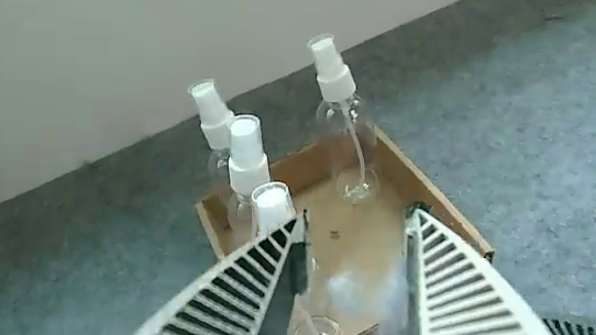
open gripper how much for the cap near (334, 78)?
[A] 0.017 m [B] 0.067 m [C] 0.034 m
[A] 0.017 m
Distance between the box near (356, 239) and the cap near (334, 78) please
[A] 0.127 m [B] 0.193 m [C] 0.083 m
[A] 0.127 m
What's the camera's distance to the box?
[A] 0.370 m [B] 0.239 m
[A] 0.370 m
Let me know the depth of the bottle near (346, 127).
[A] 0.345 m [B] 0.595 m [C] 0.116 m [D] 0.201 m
[A] 0.345 m
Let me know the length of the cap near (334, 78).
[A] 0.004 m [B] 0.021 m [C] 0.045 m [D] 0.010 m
[C] 0.045 m
